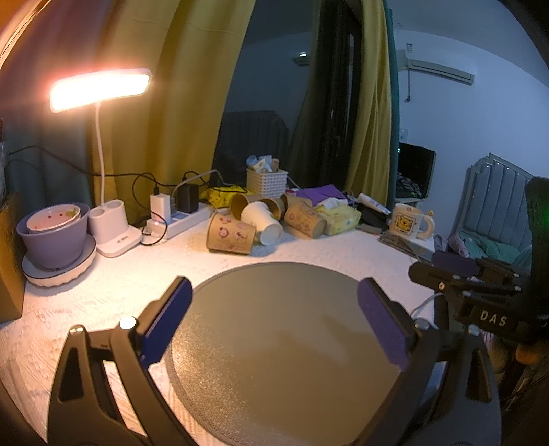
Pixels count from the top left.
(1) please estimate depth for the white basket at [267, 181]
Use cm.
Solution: The camera's distance to the white basket at [267, 181] comes out to 59.8 cm.
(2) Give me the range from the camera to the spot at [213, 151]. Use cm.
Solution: Relative to the camera, the spot at [213, 151] sits at a depth of 52.2 cm.
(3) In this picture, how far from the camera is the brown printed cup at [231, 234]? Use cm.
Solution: Looking through the camera, the brown printed cup at [231, 234] is about 36.7 cm away.
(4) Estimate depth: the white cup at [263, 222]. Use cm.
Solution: The depth of the white cup at [263, 222] is 42.3 cm.
